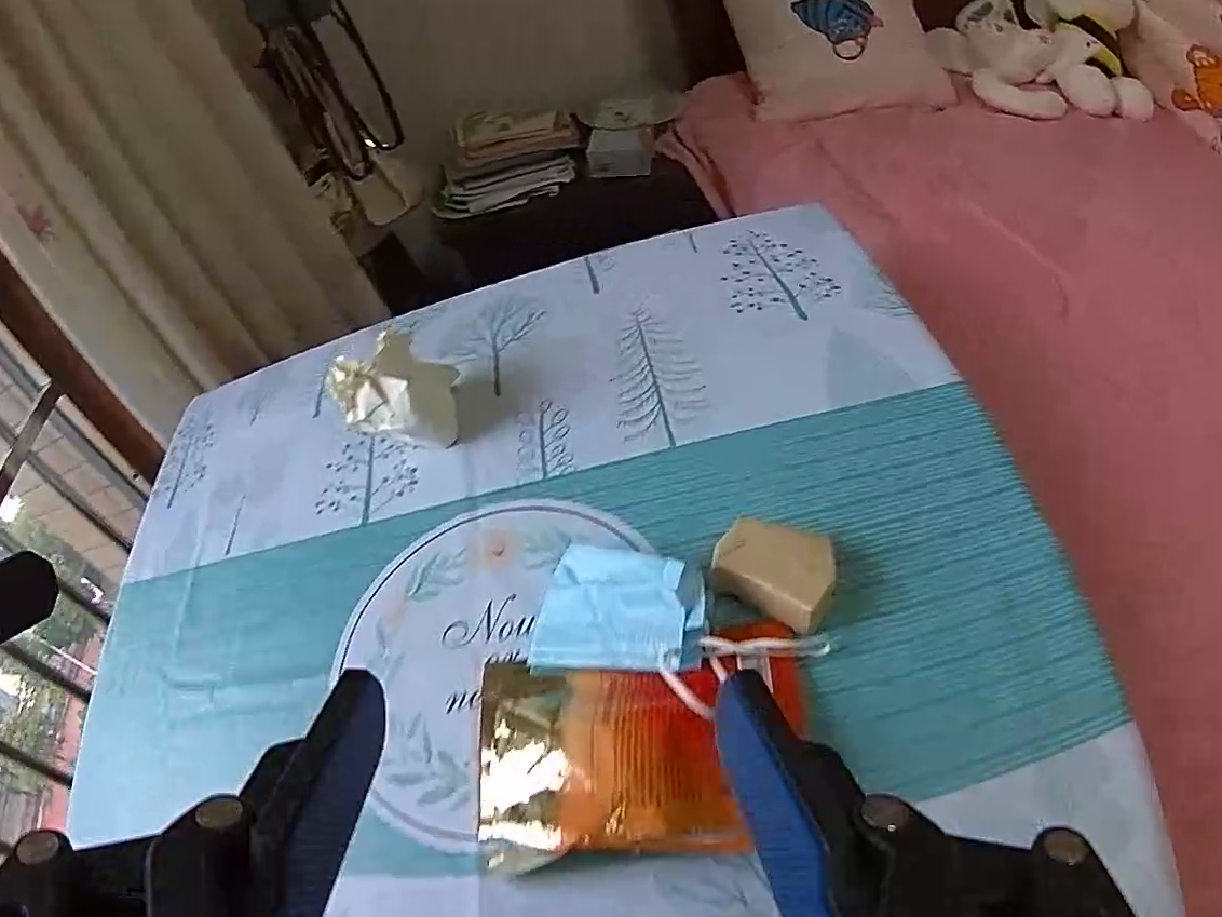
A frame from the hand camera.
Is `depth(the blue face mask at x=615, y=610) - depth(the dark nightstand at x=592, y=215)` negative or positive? Negative.
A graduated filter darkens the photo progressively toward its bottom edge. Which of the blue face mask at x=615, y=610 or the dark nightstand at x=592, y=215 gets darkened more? The blue face mask.
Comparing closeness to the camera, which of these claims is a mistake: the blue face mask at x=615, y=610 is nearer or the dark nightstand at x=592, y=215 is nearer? The dark nightstand is nearer.
